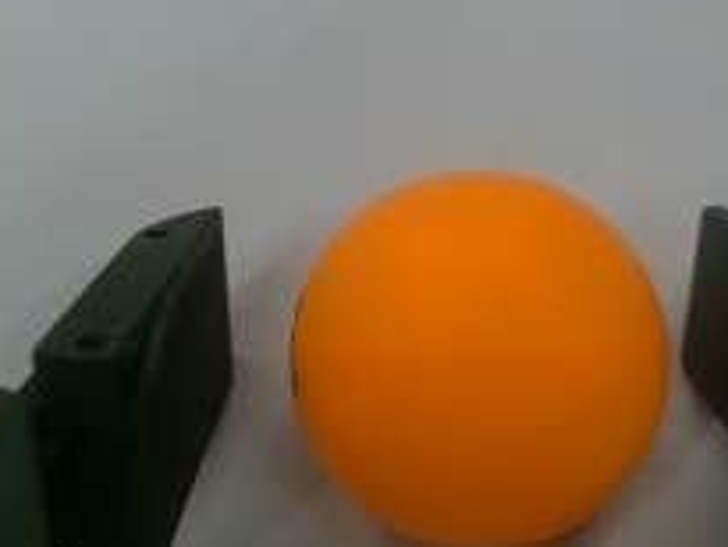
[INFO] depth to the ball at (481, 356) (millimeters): 70
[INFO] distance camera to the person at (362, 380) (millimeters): not visible
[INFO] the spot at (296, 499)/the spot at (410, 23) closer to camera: spot at (296, 499)
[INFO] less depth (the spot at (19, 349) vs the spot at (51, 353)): spot at (51, 353)
